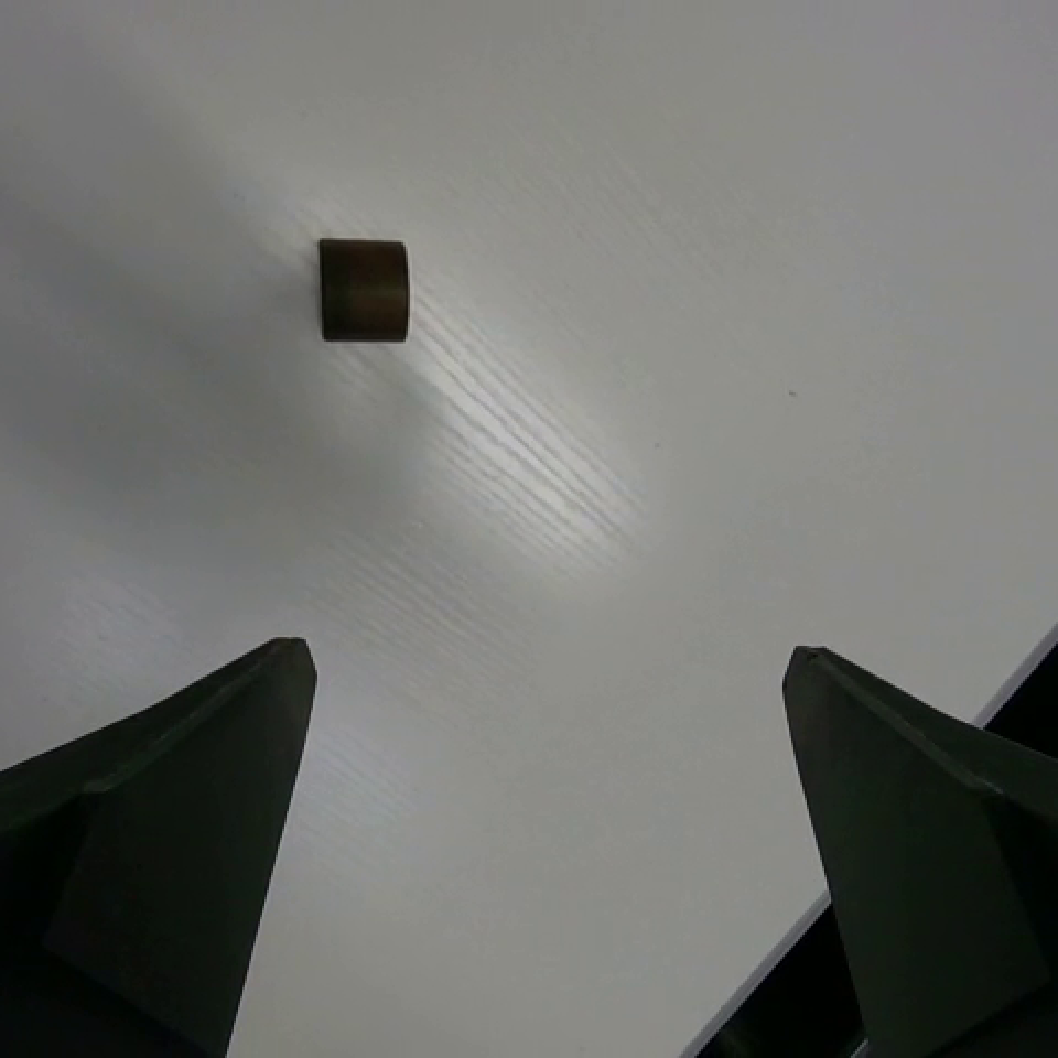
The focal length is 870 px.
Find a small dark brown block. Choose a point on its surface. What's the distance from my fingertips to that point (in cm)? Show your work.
Where the fingertips would meet: pixel (542, 666), depth ≈ 14.9 cm
Small dark brown block: pixel (362, 274), depth ≈ 29.6 cm
Ahead = object depth - fingertip depth = 29.6 - 14.9 = 14.7 cm
Right of the fingertips ≈ -6.4 cm
Down from the fingertips ≈ -11.2 cm
Straight-line distance = sqrt(ahead^2 + right^2 + down^2) = sqrt(14.7^2 + (-6.4)^2 + (-11.2)^2) = 19.6 cm
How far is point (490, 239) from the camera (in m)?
0.317
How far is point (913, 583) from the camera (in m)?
0.411
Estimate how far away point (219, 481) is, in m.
0.313
